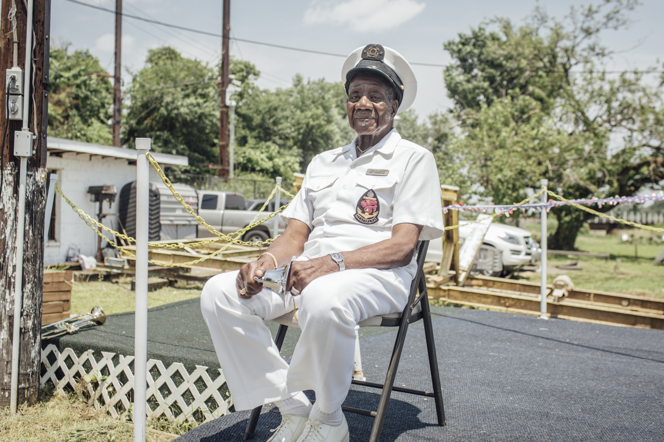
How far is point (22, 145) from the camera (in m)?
3.250
